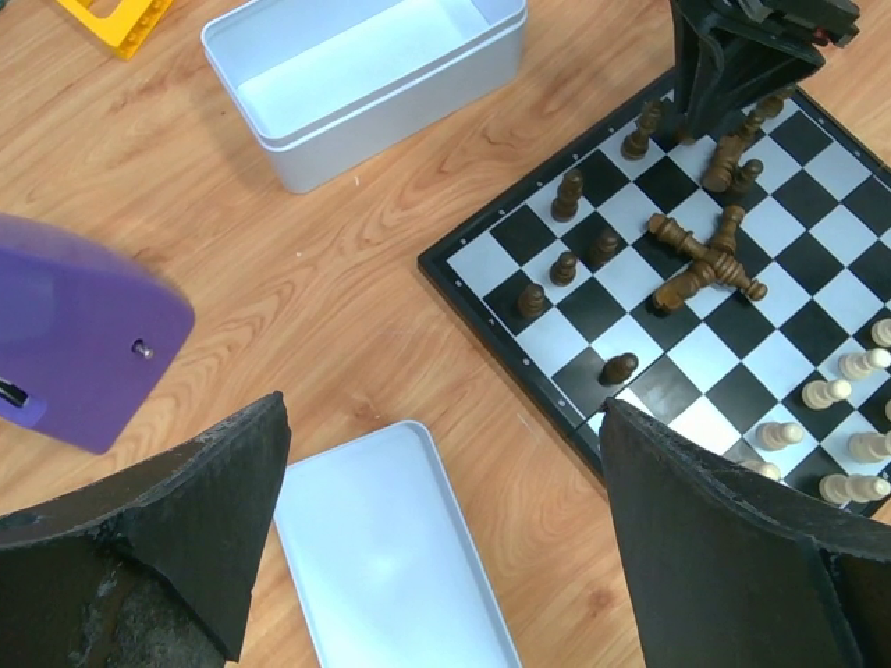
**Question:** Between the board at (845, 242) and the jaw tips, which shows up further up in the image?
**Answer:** the board at (845, 242)

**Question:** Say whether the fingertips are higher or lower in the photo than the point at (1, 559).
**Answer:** higher

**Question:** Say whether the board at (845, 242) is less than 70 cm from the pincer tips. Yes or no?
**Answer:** yes

